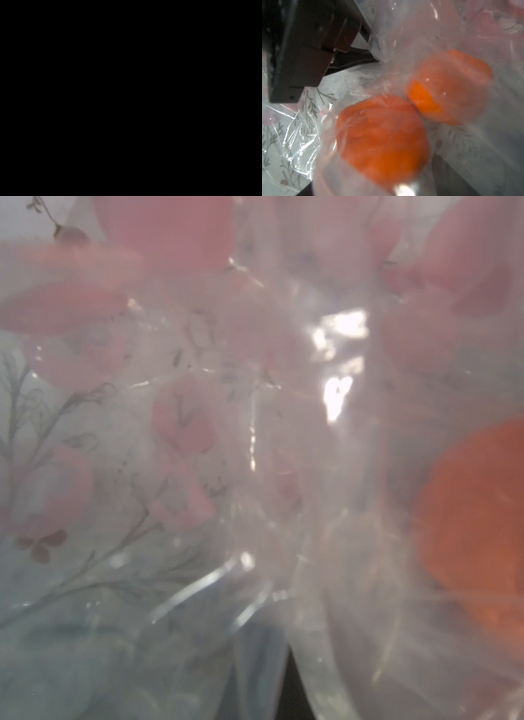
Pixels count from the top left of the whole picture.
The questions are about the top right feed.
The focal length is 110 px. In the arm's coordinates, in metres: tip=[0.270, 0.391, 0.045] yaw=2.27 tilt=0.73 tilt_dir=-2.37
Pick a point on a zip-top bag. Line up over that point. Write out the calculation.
Zip-top bag: pixel (286, 130)
Where the gripper would land: (392, 154)
Offset right in the picture ≈ -0.135 m
Offset up in the picture ≈ 0.024 m
Picture right, in the arm's axes = (cos(yaw), sin(yaw)) = (cos(2.27), sin(2.27)) = (-0.644, 0.765)
Picture up, in the arm's axes = (-sin(yaw), cos(yaw)) = (-0.765, -0.644)
Move = offset right * picture right + offset up * picture up = -0.135 * (-0.644, 0.765) + 0.024 * (-0.765, -0.644) = (0.069, -0.119) m
Goal = tip + move = (0.270, 0.391) + (0.069, -0.119) = (0.339, 0.272) m
Length of the move = sqrt(0.069^2 + (-0.119)^2) = 0.138 m
Lined up before moving (within 0.02 m)? 0.138 >= 0.02, so no
